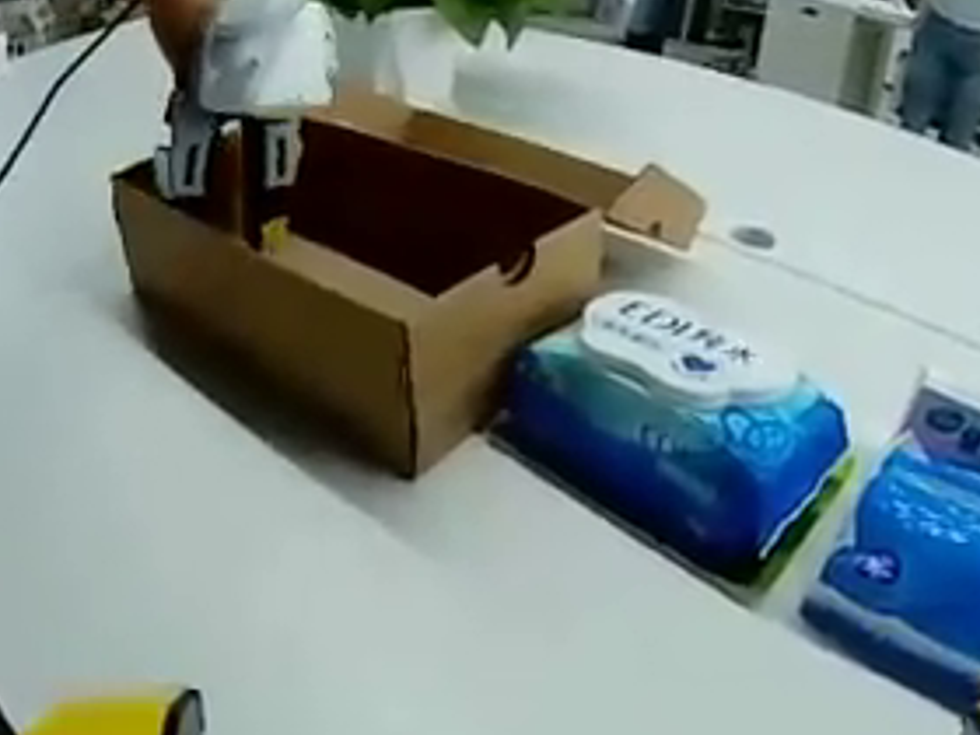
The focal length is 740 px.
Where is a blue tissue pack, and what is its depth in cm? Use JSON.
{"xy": [677, 421], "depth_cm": 31.1}
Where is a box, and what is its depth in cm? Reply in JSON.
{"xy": [446, 243], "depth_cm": 46.9}
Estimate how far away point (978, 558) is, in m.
0.259
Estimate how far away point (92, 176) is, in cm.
61.7
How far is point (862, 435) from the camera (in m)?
0.404
